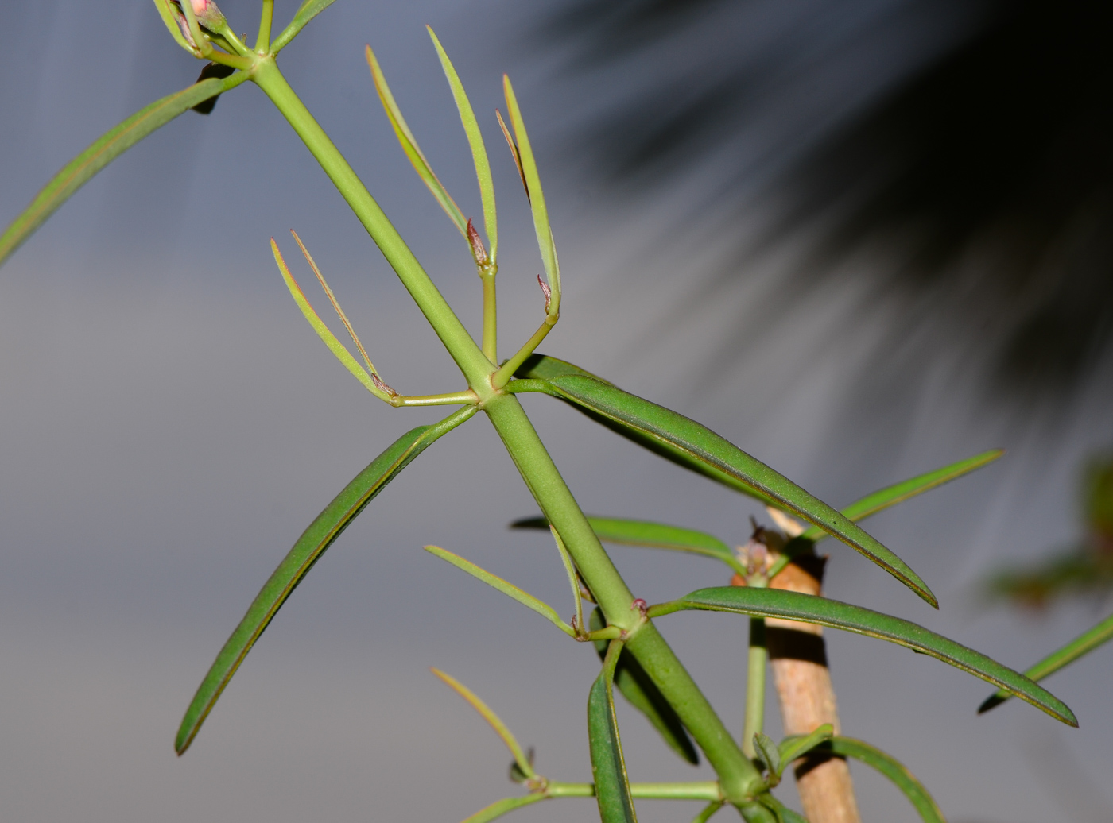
From the image, estimate how long the narrow linear leaf seen at (720, 464) really is. Tell me briefly.
Somewhere around 5.1 centimetres.
What's the grasp width for the green stem segment seen at (618, 598)? Tell me briefly.
My estimate is 0.3 centimetres.
Can you estimate how long the slender green leaf seen at (870, 630) is? Tell me briefly.
I'd guess 4.9 centimetres.
What is the real-world size of the green stem segment seen at (618, 598) at its longest? Tell me briefly.
Around 5.7 centimetres, longest side.
